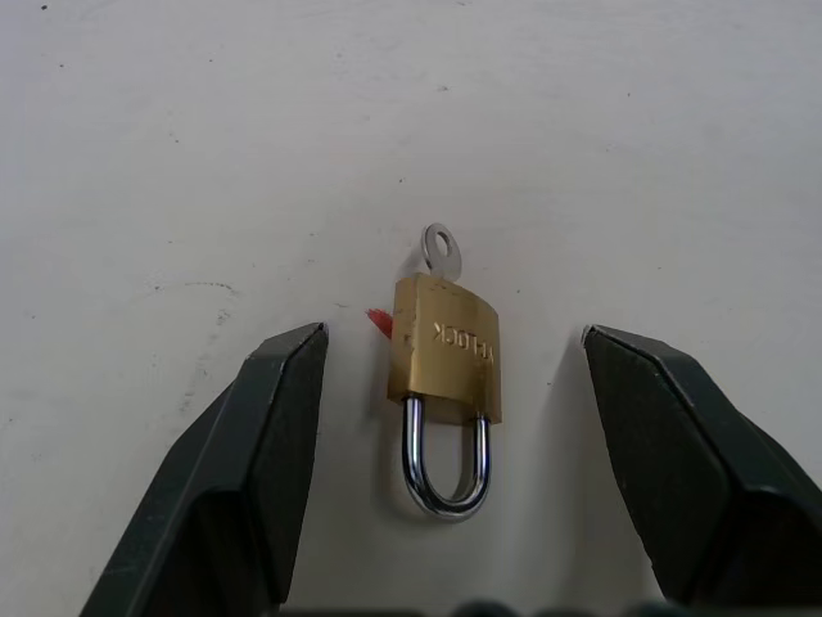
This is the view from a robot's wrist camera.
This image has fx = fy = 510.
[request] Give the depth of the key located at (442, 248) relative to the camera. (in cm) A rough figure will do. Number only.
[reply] 11
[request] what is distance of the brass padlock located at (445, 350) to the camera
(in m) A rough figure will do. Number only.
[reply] 0.10
